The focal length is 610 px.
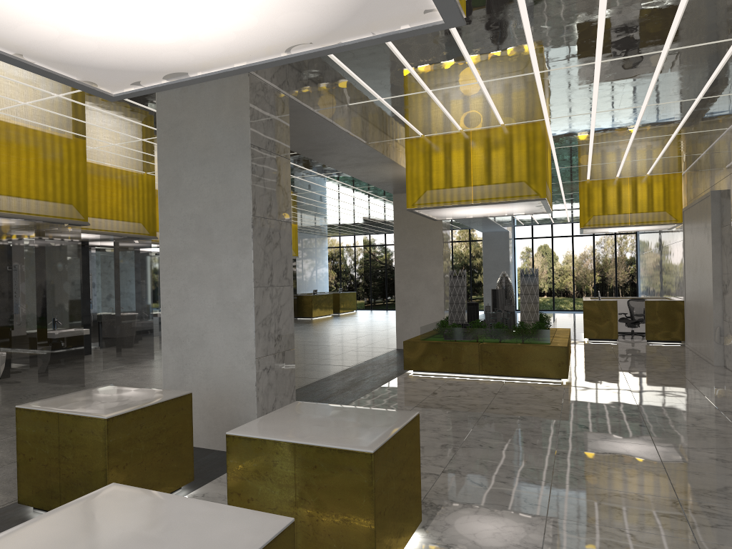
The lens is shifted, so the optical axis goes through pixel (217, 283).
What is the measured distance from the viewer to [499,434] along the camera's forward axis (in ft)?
30.9

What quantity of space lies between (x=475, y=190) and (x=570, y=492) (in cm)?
901

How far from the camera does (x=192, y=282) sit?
9.05m

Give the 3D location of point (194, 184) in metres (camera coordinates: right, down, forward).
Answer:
(-0.34, -1.47, 9.01)

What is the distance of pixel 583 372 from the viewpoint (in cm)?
1532

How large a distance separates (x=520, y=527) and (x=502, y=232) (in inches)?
1488

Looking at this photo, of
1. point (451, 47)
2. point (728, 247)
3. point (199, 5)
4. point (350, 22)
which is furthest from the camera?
point (728, 247)

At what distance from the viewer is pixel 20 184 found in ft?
42.2

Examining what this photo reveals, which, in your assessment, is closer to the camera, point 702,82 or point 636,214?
point 702,82

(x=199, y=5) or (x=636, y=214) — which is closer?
(x=199, y=5)

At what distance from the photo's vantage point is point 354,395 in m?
12.8

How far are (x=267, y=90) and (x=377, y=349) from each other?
1380 centimetres

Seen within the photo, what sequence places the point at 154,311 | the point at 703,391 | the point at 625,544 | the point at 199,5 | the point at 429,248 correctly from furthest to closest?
the point at 154,311, the point at 429,248, the point at 703,391, the point at 625,544, the point at 199,5

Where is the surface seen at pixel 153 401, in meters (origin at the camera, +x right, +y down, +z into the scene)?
(-0.71, 1.29, 6.67)

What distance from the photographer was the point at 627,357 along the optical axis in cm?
1792

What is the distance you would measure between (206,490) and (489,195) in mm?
10571

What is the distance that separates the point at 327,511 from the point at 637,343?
21.6 m

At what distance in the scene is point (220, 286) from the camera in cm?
881

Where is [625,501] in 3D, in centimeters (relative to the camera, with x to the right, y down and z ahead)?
(437, 234, 656)

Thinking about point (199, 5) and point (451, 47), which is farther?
point (451, 47)

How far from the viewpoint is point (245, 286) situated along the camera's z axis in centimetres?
860

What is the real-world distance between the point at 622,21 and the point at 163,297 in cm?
750

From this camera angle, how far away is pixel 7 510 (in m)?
6.67
